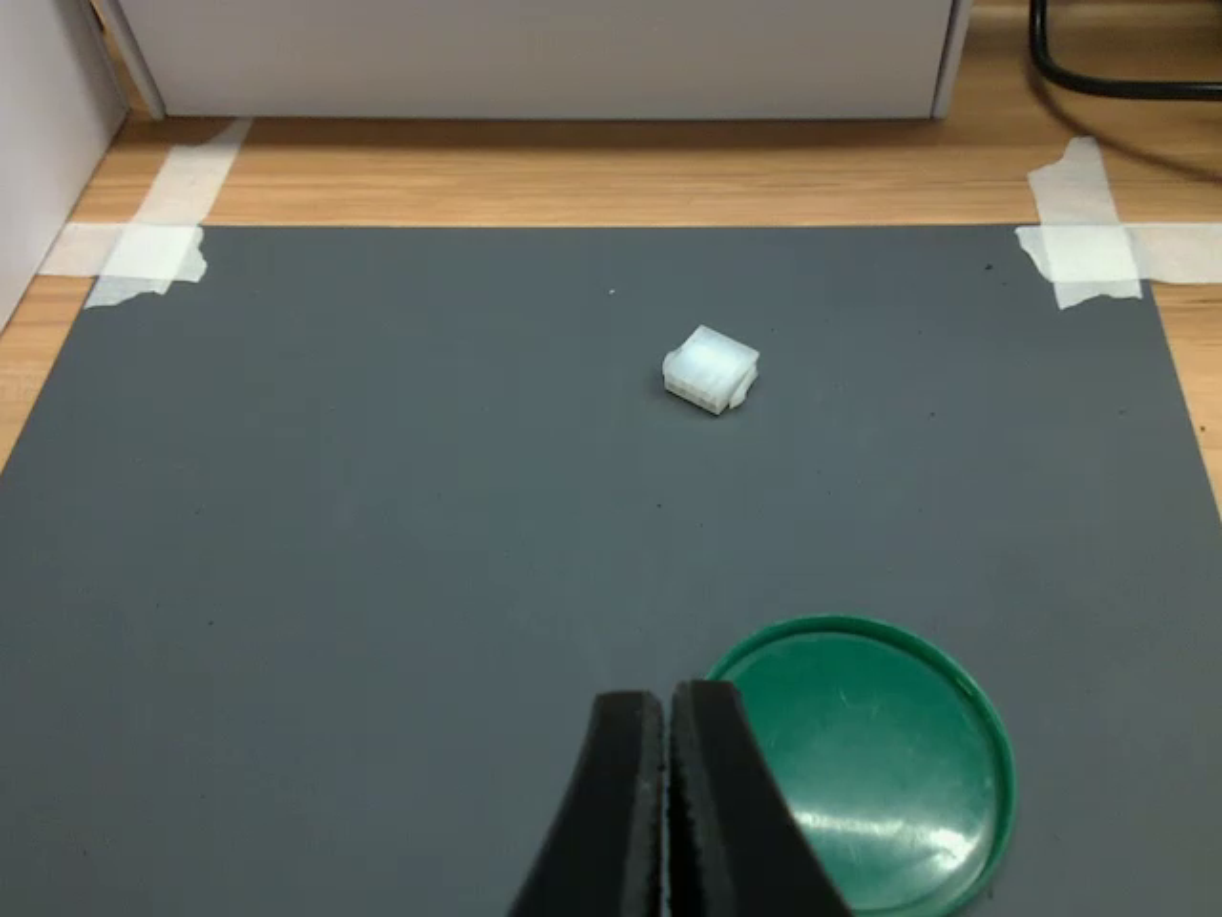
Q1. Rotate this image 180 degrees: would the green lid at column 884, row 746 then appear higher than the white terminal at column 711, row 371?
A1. yes

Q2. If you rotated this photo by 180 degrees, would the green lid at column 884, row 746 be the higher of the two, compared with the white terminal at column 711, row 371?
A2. yes

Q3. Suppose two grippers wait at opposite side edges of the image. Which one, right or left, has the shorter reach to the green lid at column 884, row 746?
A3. right

